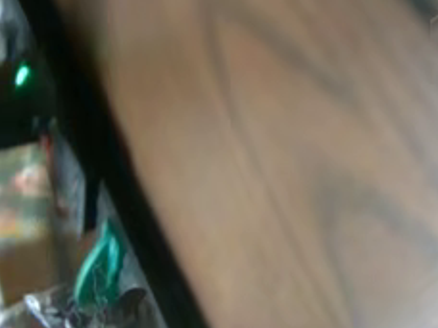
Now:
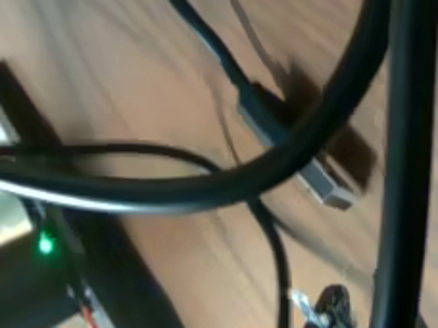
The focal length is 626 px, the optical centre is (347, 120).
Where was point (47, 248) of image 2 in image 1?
[23, 79]
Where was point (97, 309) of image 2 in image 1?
[55, 142]
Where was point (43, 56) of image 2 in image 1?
out of view
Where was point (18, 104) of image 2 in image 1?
out of view
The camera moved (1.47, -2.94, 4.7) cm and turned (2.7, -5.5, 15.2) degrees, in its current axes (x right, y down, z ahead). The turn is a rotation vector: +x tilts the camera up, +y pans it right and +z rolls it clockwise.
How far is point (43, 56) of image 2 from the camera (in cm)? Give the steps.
In image 1: out of view, so can't triangulate
Estimated depth ≈ 35.2 cm
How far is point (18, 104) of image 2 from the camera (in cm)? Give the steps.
In image 1: out of view, so can't triangulate
Estimated depth ≈ 46.5 cm
